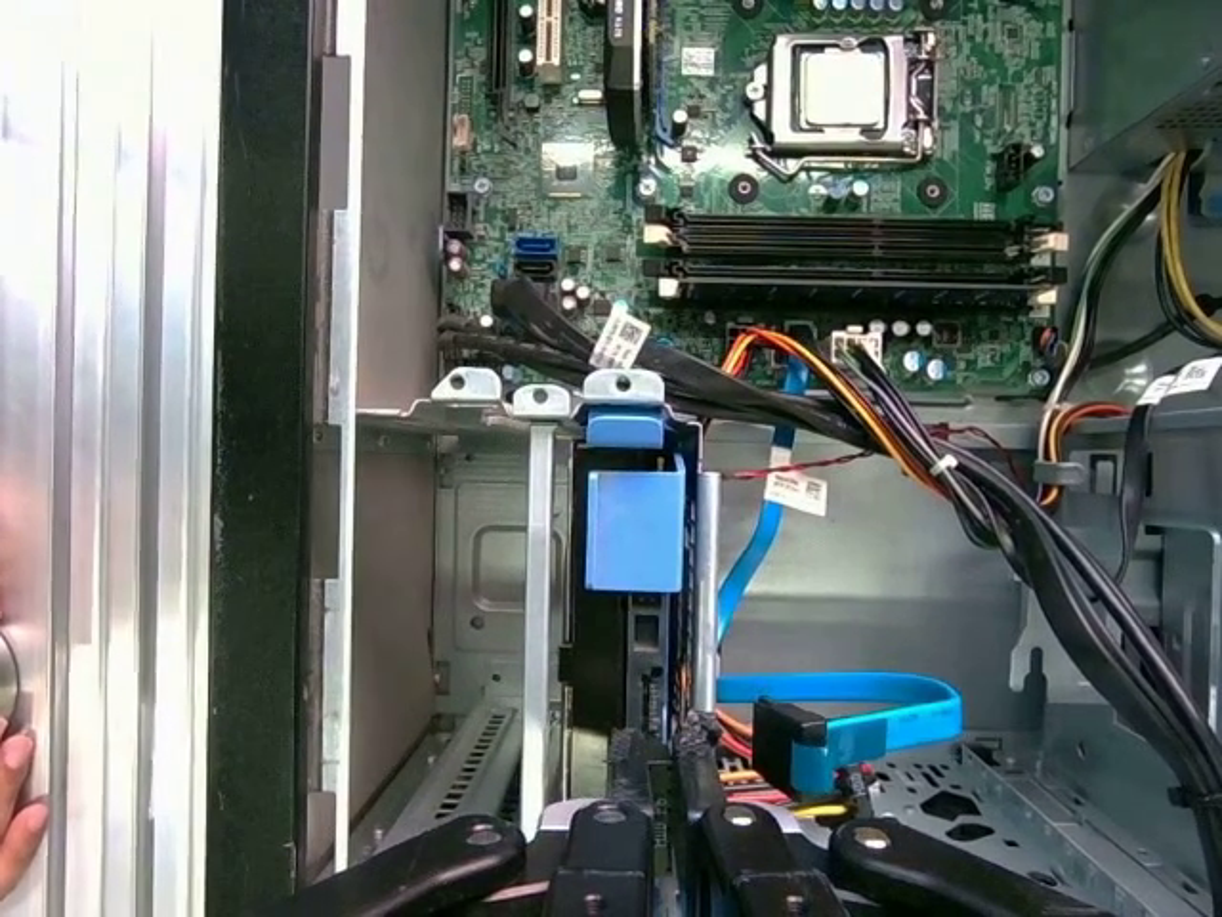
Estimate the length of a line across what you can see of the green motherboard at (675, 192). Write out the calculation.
Physical span ≈ 24.1 cm
Opposite edges: (451, 189), (1058, 199)
Span in the image = sqrt((1058 - 451)^2 + (199 - 189)^2) = 607 px
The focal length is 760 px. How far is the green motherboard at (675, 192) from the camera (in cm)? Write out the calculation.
Distance = focal length * physical span / span in the image = 760 * 24.1 / 607 = 30.2 cm
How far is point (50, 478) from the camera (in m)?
0.333
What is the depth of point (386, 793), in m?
0.239
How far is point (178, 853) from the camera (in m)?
0.334
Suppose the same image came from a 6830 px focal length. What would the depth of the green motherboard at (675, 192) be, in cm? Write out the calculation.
Distance = focal length * physical span / span in the image = 6830 * 24.1 / 607 = 271.2 cm
